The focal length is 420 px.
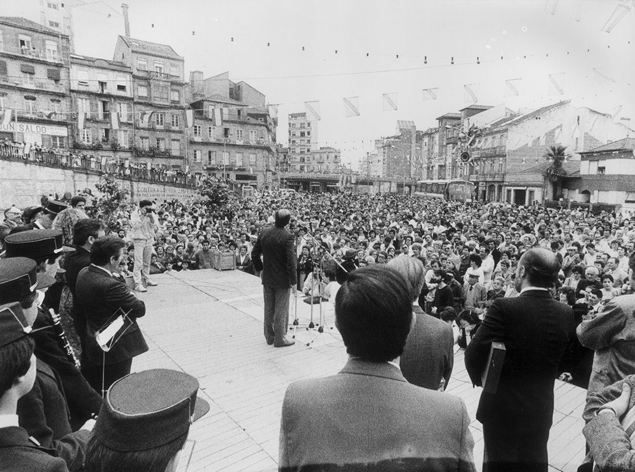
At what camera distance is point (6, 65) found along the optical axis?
3222 centimetres

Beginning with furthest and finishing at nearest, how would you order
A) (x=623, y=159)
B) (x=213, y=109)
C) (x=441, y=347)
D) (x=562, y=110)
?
(x=562, y=110) → (x=623, y=159) → (x=213, y=109) → (x=441, y=347)

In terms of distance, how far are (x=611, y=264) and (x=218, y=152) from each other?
45.3 m

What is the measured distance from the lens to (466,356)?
240 cm

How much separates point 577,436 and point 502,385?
175 centimetres

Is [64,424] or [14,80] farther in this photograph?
[14,80]

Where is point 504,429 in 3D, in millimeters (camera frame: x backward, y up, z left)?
(-2365, -1097, -1062)

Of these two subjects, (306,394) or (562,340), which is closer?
(306,394)

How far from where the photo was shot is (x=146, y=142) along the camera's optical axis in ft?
141

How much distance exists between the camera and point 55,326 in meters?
2.34

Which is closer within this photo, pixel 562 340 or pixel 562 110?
pixel 562 340

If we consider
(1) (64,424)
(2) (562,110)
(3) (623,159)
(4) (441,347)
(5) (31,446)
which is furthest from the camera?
(2) (562,110)

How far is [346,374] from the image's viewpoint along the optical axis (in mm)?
1233

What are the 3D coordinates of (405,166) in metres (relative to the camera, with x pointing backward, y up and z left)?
(-76.88, 12.90, -16.24)

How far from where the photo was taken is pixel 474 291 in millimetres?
7000

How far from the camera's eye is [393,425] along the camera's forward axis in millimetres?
1145

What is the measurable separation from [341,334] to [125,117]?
45.1 metres

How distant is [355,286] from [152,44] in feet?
165

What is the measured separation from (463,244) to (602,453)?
31.0ft

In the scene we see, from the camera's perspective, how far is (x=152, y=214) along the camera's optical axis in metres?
7.75

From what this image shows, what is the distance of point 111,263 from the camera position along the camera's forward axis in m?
3.23

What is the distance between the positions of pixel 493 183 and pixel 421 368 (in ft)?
160

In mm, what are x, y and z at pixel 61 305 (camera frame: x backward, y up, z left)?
(-3447, -573, 2116)
